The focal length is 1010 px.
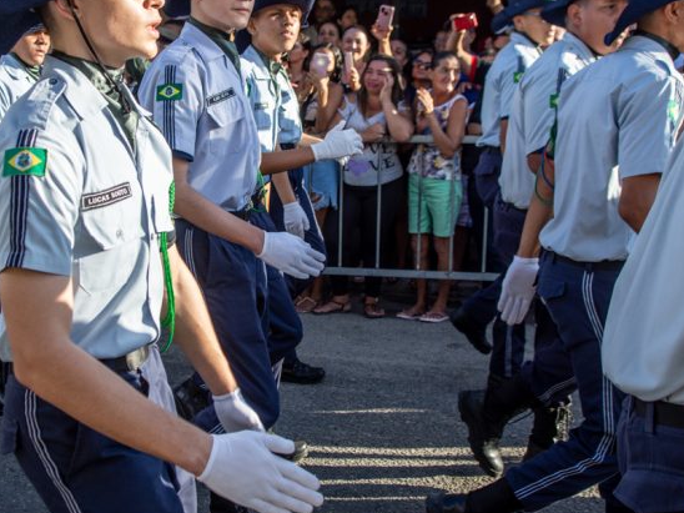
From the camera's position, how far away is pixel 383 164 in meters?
7.86

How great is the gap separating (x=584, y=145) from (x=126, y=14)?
1926mm

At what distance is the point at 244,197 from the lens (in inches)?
158

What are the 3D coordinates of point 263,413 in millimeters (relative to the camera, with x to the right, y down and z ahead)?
(-301, 603, 3868)

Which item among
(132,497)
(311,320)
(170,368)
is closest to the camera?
(132,497)

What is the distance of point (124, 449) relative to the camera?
7.06 ft

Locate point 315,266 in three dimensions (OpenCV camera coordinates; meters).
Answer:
(-0.10, 0.04, 3.75)

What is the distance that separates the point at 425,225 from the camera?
25.7ft

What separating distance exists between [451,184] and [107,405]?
5.97 metres

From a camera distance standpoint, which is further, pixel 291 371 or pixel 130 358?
pixel 291 371

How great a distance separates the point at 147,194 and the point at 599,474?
1981 millimetres

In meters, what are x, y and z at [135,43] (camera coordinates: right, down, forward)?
(-0.49, -0.51, 2.36)

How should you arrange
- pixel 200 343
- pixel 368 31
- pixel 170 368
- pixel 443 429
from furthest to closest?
pixel 368 31, pixel 170 368, pixel 443 429, pixel 200 343

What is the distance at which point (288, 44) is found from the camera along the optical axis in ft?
16.9

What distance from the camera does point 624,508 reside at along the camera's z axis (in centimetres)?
372

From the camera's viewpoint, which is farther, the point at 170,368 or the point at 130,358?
the point at 170,368

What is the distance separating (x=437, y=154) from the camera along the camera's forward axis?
7.77 metres

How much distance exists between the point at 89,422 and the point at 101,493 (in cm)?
24

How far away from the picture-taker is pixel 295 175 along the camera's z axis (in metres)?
6.23

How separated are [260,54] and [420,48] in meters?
6.96

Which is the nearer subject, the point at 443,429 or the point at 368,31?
the point at 443,429

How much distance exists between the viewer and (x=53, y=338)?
196cm

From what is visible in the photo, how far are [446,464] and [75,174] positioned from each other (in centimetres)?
314
